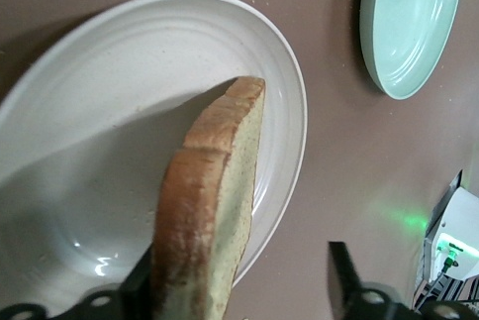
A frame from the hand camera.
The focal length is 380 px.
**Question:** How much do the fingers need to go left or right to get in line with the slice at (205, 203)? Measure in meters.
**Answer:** It comes to 0.010 meters left.

